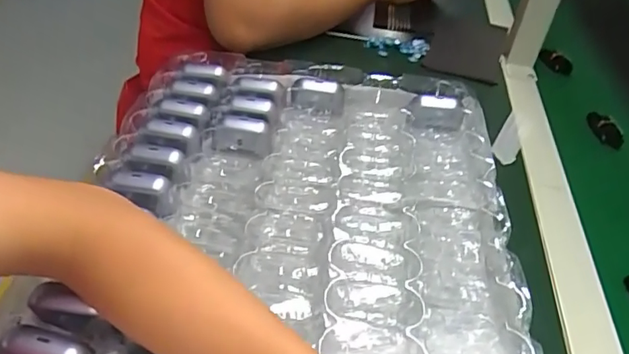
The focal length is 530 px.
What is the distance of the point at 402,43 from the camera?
2.499ft

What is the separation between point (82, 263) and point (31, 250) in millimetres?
30

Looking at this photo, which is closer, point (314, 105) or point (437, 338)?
point (437, 338)

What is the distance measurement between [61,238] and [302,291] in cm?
18.0

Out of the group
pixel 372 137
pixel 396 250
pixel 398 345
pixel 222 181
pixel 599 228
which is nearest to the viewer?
pixel 398 345

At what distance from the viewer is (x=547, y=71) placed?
0.76m

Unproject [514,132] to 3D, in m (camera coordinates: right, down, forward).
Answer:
(0.231, -0.051, 0.607)

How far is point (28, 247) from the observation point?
0.29 m

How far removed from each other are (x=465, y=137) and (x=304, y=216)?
0.670 ft

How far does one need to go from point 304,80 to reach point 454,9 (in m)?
0.50

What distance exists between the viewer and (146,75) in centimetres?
95.0

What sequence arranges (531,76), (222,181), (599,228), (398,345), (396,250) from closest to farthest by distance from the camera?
(398,345) → (396,250) → (222,181) → (531,76) → (599,228)

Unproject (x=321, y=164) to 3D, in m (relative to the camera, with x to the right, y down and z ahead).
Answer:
(0.007, -0.013, 0.523)

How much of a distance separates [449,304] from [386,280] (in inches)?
2.05

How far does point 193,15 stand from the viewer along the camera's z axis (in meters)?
0.82

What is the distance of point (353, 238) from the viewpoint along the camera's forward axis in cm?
45.3

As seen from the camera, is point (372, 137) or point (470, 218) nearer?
point (470, 218)

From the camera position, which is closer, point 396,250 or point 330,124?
point 396,250

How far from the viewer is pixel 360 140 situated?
1.873ft

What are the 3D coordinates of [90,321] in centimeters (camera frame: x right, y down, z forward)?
(-14.8, 9.6, 34.8)

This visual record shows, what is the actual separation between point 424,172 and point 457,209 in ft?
0.19

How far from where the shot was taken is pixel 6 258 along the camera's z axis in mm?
296

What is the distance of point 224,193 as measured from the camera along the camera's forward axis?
0.49 meters
